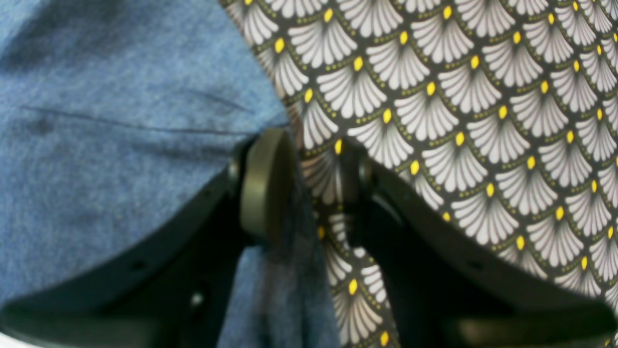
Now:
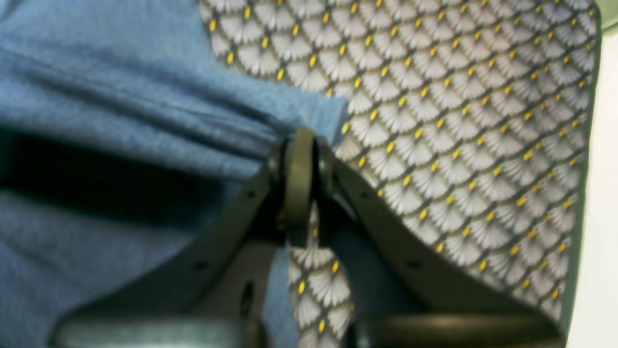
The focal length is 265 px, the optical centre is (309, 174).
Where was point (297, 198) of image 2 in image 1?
moved
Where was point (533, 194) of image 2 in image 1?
out of view
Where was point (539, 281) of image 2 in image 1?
out of view
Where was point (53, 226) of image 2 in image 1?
out of view
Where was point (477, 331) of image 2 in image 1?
on the gripper
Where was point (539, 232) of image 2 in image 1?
out of view
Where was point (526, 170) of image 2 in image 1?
out of view
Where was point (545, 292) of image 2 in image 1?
out of view
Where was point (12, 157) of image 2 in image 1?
out of view
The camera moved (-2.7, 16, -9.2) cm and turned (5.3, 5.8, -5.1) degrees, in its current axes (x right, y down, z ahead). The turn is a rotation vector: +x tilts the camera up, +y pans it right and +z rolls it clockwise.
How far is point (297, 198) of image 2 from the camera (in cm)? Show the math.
In image 1: it moved, so can't triangulate
Estimated depth ≈ 8.7 cm
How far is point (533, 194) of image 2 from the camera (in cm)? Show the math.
In image 1: out of view, so can't triangulate
Estimated depth ≈ 23.3 cm
